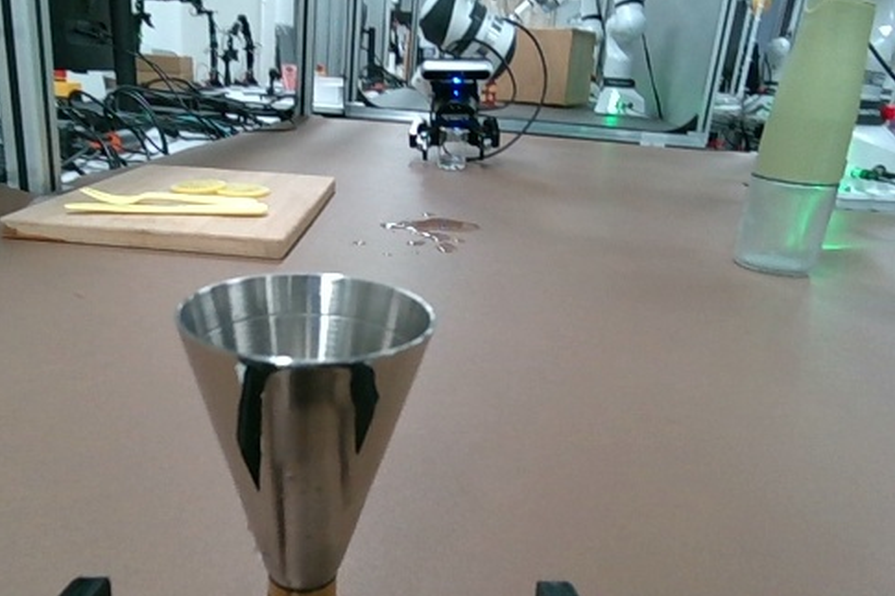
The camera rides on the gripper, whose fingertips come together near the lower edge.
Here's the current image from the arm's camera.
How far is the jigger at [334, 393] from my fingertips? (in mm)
74 mm from the fingertips.
